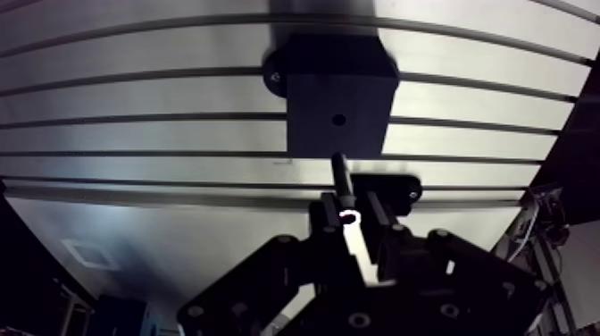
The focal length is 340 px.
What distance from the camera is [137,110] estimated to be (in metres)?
0.32

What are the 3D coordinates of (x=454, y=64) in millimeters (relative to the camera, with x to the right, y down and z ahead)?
(151, -96, 272)

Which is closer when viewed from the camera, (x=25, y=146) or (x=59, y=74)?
(x=59, y=74)

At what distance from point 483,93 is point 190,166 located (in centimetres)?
32.3

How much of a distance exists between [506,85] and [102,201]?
50.6 cm

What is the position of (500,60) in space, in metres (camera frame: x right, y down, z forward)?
(0.200, -0.104, 0.263)

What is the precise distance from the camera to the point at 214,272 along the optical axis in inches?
21.19

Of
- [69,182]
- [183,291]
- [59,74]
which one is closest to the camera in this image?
[59,74]

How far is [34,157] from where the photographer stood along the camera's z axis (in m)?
0.38

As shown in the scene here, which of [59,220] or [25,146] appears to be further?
[59,220]

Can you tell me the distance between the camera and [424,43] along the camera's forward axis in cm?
26.1

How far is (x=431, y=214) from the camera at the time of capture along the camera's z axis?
1.351ft

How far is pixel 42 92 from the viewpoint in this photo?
30.1cm

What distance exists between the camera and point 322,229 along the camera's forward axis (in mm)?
139

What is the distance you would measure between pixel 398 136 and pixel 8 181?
0.57 meters

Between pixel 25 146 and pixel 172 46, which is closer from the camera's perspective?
pixel 172 46

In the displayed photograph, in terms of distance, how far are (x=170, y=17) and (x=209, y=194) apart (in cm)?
22.3

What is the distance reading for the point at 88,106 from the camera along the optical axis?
0.32m

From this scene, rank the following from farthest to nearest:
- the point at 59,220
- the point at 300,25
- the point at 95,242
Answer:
the point at 95,242
the point at 59,220
the point at 300,25

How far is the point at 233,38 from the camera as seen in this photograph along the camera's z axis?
26.8cm

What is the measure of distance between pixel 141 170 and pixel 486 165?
1.359ft

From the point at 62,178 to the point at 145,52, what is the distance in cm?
25.3

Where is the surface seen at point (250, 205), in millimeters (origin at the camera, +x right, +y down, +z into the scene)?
(-44, 42, 413)
